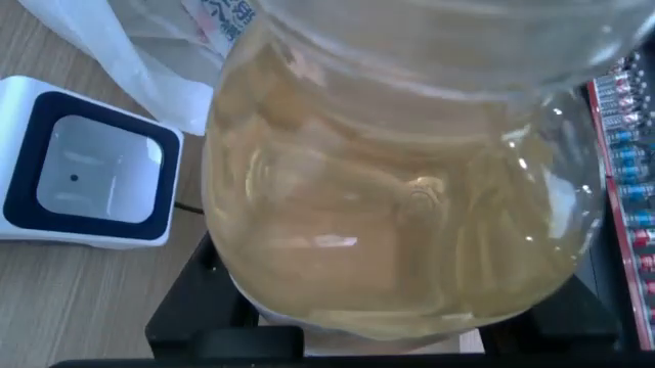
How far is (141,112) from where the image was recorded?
11.67 inches

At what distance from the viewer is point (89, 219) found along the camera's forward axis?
20.6 cm

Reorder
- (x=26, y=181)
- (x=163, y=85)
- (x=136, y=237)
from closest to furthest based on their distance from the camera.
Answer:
(x=26, y=181)
(x=136, y=237)
(x=163, y=85)

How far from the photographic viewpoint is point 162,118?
0.915 feet

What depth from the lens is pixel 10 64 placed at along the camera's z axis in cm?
22.9

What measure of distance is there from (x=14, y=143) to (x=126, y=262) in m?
0.131

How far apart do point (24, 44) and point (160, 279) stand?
209mm

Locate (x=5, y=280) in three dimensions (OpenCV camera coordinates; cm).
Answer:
(-21.0, 6.4, 21.6)

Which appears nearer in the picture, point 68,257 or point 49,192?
point 49,192

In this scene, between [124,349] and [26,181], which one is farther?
[124,349]

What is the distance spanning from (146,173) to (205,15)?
0.765 feet

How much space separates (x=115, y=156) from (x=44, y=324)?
12.9 cm

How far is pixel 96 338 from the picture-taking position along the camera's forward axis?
256 mm

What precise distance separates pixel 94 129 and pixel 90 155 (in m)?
0.018

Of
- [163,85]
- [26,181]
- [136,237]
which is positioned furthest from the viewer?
[163,85]

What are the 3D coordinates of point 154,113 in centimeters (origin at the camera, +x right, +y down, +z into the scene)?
(-14.4, -5.7, 27.5)

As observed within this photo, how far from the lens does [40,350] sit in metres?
0.227

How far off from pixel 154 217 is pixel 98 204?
0.117ft

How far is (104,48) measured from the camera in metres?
0.238

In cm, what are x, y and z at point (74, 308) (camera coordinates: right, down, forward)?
(-18.9, 9.4, 24.6)

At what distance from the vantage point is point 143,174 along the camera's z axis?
0.236 meters

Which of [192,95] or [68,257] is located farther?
[192,95]

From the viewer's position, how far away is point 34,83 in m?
0.195
